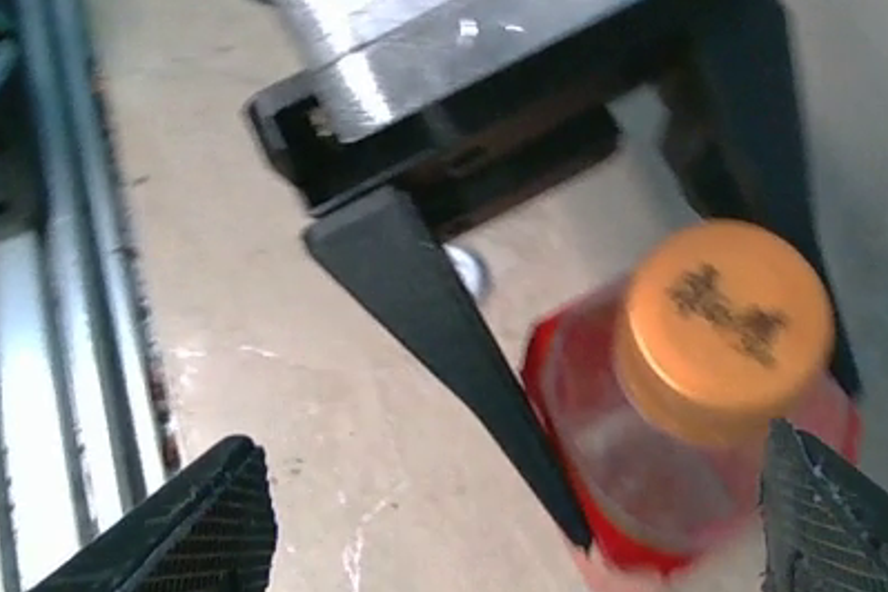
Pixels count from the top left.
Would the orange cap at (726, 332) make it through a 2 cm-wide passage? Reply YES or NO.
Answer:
NO
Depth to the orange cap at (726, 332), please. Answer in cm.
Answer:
~12.5 cm
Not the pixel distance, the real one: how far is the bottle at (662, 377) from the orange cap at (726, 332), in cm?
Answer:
~1.2 cm
